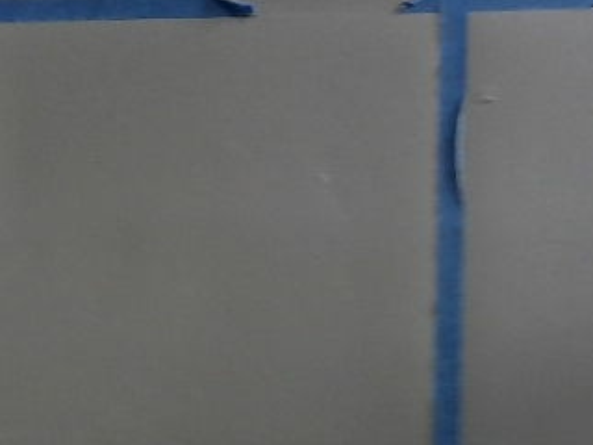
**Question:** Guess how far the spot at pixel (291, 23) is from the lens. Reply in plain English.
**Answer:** Around 31.3 cm.

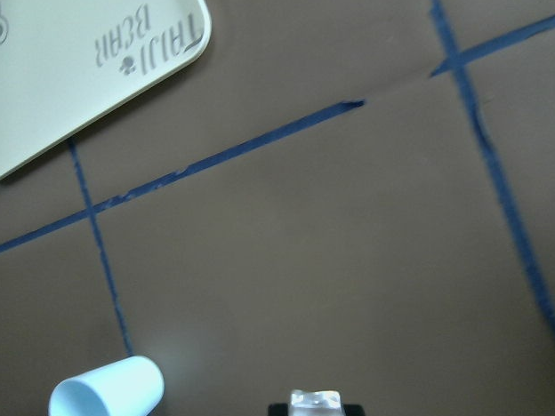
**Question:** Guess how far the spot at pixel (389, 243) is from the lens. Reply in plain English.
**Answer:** Around 33.6 cm.

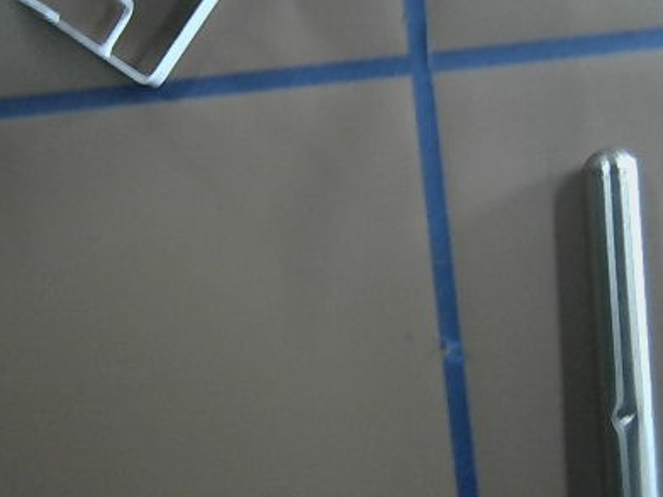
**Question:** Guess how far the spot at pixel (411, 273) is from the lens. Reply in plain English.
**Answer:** Around 36.6 cm.

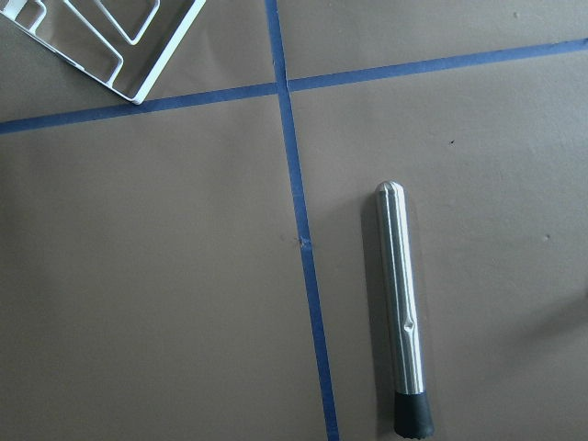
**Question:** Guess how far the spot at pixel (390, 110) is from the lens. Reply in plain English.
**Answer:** Around 36.4 cm.

